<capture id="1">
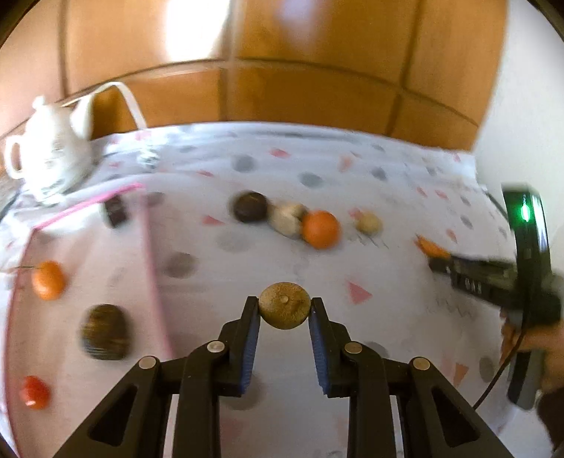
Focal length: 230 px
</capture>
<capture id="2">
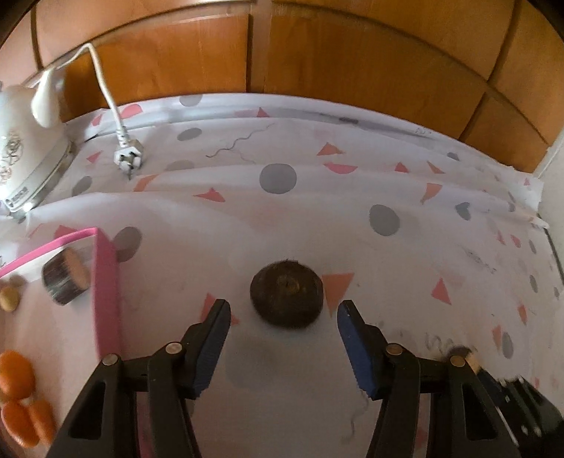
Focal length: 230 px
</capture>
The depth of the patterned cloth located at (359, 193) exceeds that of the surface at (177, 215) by 34 millimetres.
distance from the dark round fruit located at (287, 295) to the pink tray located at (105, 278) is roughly 116 millimetres
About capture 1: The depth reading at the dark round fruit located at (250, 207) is 237 millimetres.
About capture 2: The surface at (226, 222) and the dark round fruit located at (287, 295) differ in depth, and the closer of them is the dark round fruit located at (287, 295).
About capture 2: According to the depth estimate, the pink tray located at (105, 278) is 110 millimetres from the camera.
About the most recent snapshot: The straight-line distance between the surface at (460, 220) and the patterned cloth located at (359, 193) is 142 millimetres.
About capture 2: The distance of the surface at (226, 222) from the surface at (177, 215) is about 39 millimetres.
